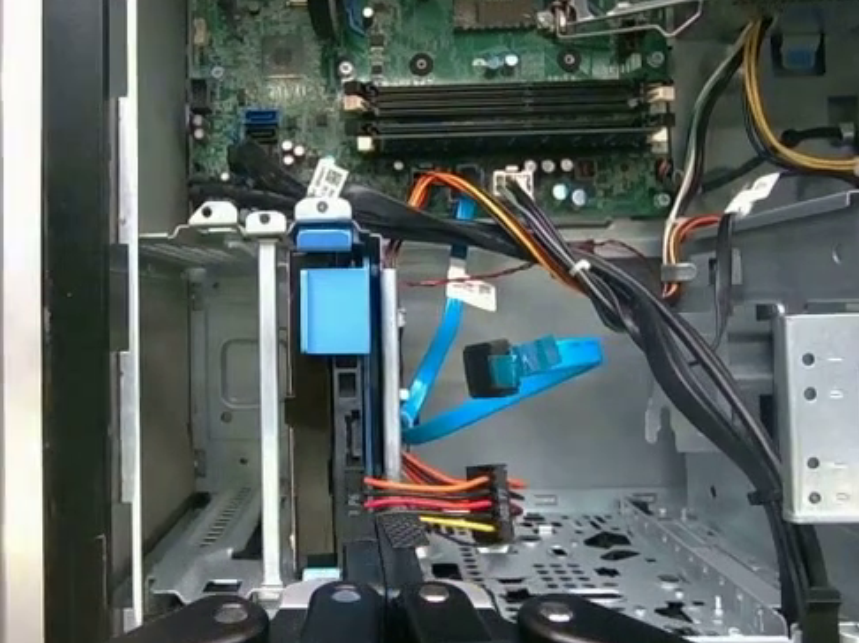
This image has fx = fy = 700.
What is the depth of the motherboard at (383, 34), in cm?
35.7
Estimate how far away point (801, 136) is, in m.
0.355
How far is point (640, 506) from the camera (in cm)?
35.4
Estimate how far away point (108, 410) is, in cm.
20.3
